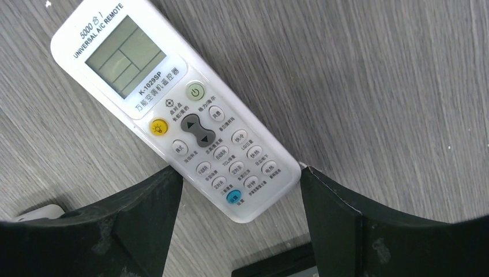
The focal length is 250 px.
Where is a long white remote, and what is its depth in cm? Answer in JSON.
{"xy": [121, 50], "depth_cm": 10.9}
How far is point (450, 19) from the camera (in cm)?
13.5
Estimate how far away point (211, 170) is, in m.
0.13
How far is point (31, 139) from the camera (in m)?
0.14
